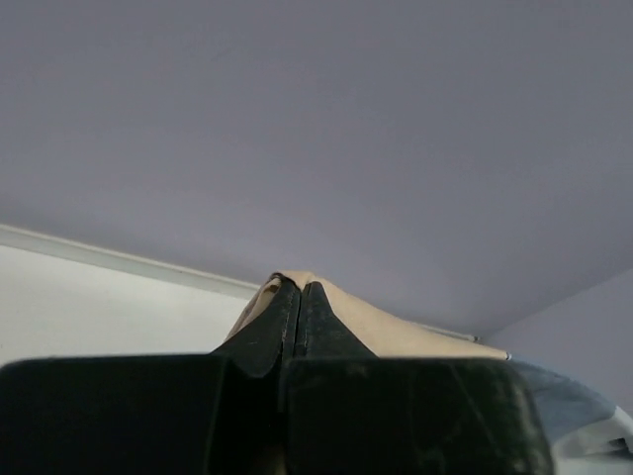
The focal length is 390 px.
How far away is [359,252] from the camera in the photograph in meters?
0.637

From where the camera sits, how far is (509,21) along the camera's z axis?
0.354 meters

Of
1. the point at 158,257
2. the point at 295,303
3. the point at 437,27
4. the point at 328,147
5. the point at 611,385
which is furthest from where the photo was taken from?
the point at 611,385

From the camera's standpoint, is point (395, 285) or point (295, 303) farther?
point (395, 285)

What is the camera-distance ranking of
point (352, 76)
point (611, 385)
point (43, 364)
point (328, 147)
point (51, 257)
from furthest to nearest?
point (611, 385), point (51, 257), point (328, 147), point (352, 76), point (43, 364)

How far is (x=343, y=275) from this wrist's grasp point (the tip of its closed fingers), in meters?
0.545

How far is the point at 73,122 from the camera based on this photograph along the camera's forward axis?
39.8 centimetres

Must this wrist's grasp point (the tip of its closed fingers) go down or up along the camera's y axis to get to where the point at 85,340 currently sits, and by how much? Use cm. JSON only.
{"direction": "down", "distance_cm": 10.7}

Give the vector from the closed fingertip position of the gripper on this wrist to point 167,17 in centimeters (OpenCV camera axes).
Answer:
(-12.4, -20.9, 17.7)

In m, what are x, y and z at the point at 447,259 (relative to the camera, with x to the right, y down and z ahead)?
(0.225, 0.029, 0.678)

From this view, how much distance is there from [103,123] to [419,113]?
1.113ft

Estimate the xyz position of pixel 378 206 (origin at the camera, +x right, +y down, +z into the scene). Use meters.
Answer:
(0.083, -0.052, 0.549)

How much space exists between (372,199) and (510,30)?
24.8 centimetres

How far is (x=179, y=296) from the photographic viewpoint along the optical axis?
594 millimetres

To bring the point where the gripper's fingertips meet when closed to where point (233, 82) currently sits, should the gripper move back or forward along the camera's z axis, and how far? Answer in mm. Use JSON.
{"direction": "forward", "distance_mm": 230}

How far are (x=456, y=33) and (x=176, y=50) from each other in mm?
260

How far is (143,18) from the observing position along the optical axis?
32.6 centimetres

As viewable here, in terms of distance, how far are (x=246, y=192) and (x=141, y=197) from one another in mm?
134

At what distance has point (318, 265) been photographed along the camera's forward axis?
657 mm

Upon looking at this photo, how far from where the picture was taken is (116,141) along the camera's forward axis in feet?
1.384

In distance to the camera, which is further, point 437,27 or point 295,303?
point 437,27

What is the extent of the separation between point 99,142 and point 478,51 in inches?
16.02

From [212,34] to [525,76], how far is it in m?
0.317

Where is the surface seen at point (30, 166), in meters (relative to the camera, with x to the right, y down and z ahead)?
(-0.331, -0.087, 0.438)

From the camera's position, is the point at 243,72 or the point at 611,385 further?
the point at 611,385

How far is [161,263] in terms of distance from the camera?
608 millimetres

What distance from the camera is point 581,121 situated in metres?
0.454
